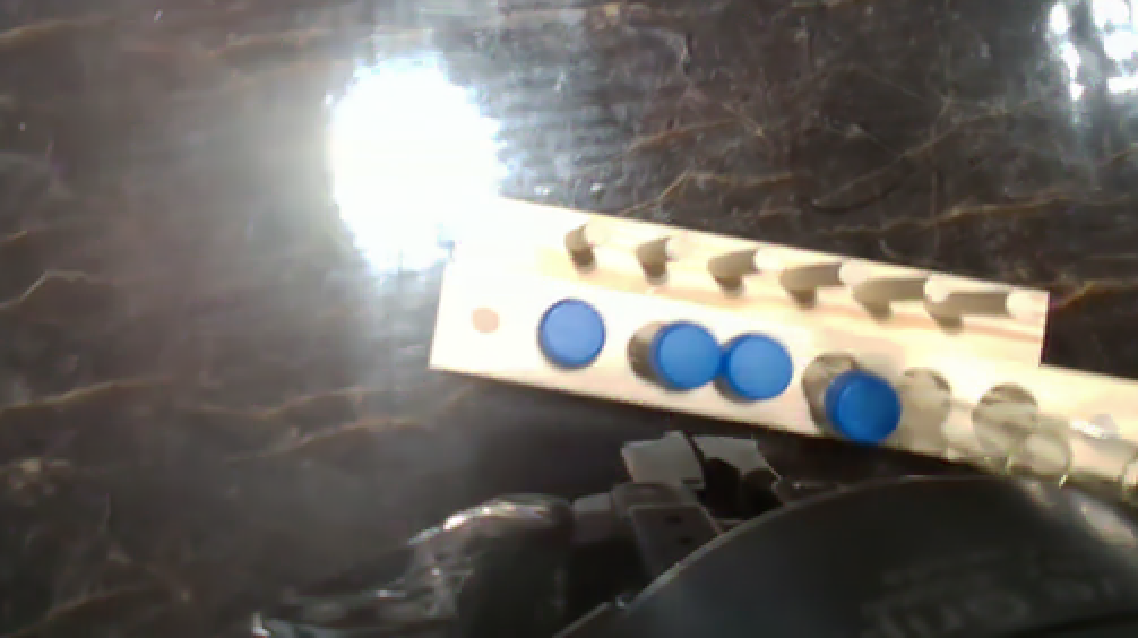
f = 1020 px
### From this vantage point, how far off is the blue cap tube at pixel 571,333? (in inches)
12.1 inches.

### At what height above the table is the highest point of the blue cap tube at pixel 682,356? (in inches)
4.3 inches.

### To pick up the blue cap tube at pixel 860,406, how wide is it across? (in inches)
0.9 inches.

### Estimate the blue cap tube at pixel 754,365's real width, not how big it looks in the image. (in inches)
0.8 inches.

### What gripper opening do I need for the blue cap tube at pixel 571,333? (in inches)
0.8 inches.

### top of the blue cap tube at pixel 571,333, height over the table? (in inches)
4.3 inches.

